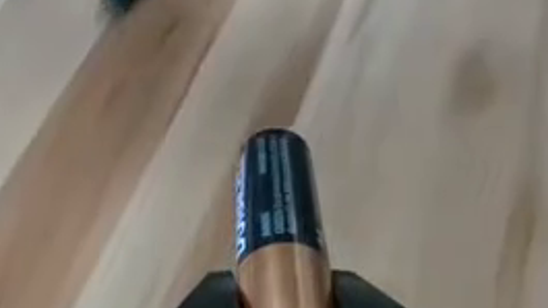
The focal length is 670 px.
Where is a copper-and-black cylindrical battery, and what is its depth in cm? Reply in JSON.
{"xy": [278, 251], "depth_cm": 9.8}
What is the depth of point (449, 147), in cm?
26.6
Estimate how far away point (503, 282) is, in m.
0.24
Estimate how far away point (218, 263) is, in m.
0.23
